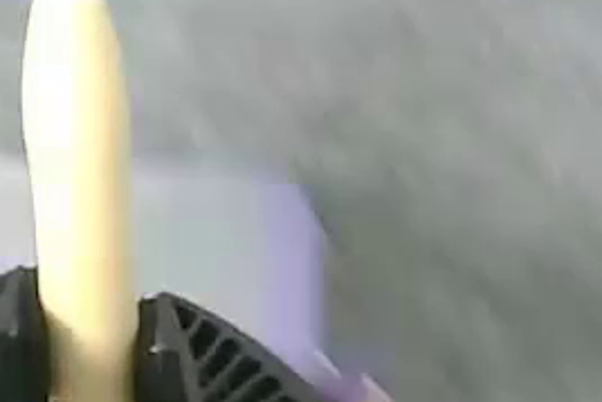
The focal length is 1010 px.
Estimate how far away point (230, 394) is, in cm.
11.4
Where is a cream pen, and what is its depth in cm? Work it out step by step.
Location: (79, 151)
Edge pixels: (48, 316), (138, 312)
Span in the image = √((138 - 48)² + (316 - 312)²) = 90 px
Real span ≈ 1.1 cm
Depth = focal length · real span / span in the image = 1010 · 1.1 / 90 = 12.3 cm
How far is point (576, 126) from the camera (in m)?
0.35
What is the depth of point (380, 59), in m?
0.38
